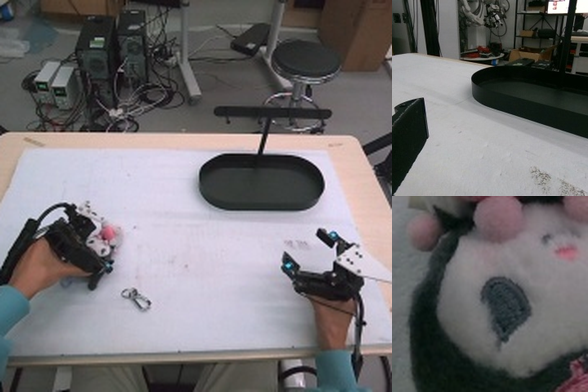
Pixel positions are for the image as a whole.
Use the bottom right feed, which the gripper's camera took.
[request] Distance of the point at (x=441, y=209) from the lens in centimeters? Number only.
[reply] 9.0
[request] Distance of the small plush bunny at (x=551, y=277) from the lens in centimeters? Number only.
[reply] 7.3
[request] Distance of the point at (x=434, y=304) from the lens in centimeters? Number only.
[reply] 7.8
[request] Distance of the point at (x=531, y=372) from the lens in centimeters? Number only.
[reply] 7.0
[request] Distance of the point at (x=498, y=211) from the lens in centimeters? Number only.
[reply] 7.5
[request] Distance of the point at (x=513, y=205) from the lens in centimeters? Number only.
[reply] 7.5
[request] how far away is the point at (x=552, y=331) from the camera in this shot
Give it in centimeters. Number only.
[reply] 7.0
